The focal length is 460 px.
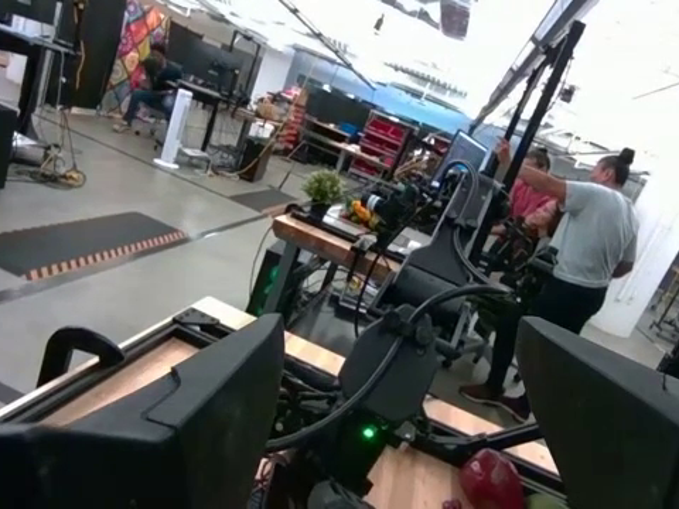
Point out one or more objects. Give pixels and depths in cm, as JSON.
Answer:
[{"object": "table", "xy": [401, 478], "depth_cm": 63.2}]

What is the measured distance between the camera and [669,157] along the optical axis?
14.966 ft

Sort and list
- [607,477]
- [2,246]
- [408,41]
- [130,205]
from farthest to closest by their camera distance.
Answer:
1. [408,41]
2. [130,205]
3. [2,246]
4. [607,477]

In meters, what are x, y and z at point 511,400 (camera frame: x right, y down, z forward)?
(1.087, 0.925, 2.814)

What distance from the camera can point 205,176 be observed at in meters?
5.757

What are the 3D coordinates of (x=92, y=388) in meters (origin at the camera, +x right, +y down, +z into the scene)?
(-0.315, 0.171, 0.601)

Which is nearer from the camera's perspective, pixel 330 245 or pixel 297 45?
pixel 330 245

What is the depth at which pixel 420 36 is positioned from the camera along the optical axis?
5240 millimetres

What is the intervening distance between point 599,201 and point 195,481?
2.566 meters

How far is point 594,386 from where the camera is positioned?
2.90 inches

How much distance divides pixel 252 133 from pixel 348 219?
4.168 m

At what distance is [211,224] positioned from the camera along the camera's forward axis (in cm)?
422.4

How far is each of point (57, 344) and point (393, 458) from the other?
0.493m

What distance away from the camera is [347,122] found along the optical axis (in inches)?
221.73

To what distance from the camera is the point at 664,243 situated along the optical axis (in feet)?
15.191

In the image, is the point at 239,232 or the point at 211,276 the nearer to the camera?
the point at 211,276

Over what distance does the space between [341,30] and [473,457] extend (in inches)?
222.40

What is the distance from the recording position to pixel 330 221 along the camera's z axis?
198.7cm
